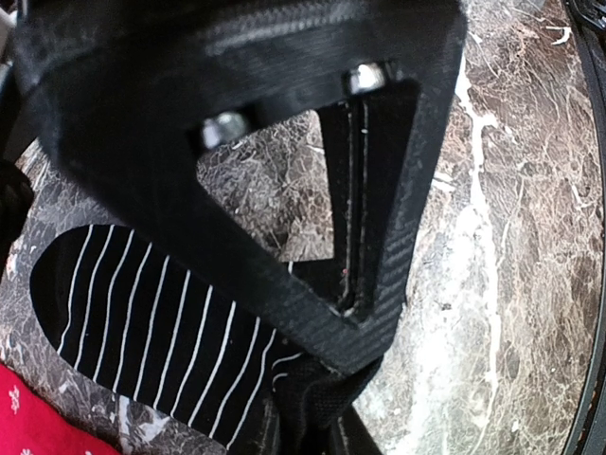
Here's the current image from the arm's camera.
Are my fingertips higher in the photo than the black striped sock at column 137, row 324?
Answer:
No.
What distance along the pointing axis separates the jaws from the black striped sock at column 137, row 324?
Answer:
3.9 cm or so.
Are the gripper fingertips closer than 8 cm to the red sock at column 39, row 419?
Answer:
no
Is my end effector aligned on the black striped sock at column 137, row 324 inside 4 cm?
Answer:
no
